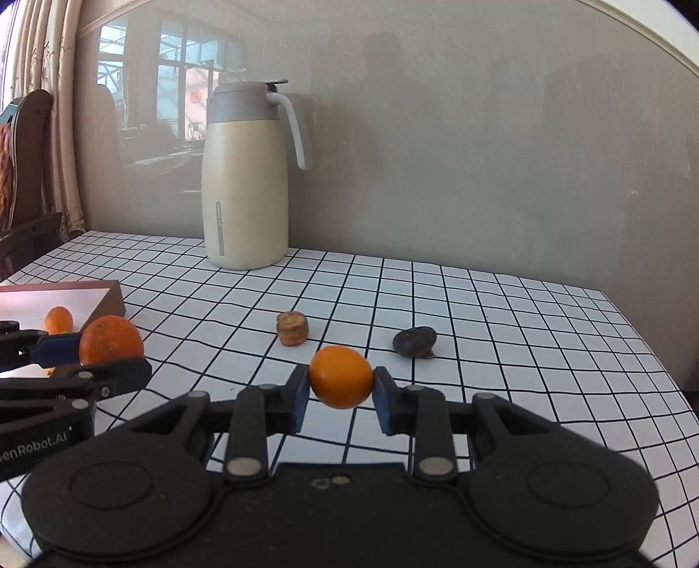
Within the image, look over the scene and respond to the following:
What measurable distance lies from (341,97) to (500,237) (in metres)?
0.34

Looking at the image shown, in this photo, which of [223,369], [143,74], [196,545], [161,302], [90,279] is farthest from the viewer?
[143,74]

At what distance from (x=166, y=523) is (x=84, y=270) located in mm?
583

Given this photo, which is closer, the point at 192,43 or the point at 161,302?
the point at 161,302

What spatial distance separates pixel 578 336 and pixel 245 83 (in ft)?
1.80

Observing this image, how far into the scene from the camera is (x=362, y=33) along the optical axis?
0.39m

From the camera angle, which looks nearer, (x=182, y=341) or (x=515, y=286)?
(x=182, y=341)

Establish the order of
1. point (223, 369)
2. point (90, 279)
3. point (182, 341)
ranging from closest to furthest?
point (223, 369)
point (182, 341)
point (90, 279)

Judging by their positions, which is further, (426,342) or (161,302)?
(161,302)

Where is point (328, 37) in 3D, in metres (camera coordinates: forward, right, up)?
(0.397, -0.021, 0.410)

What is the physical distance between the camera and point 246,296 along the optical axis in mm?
399

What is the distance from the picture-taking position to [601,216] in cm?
43.0

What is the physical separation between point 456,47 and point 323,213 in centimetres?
35.8

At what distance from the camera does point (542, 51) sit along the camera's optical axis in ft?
1.09

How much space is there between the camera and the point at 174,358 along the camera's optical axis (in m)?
0.29

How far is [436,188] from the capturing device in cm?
48.2

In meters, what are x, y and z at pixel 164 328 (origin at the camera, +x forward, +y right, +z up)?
(0.327, -0.198, -0.035)

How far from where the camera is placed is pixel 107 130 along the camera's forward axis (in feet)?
1.72

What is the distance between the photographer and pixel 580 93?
34.5 centimetres

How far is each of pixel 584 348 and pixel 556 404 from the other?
0.433 ft

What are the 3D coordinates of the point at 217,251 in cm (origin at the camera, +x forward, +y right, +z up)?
(44.5, -17.8, 6.6)

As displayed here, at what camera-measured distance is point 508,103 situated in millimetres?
392

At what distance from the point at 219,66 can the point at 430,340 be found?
0.56 m
